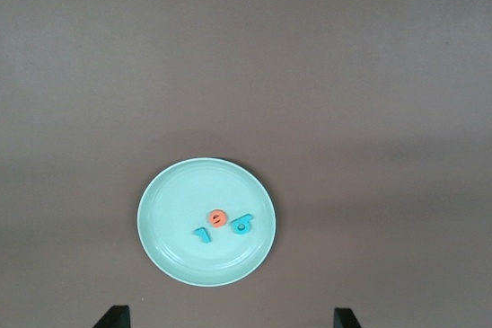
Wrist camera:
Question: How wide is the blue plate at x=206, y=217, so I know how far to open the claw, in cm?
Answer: 19.8 cm

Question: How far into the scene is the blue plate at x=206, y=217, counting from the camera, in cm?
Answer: 52.0 cm

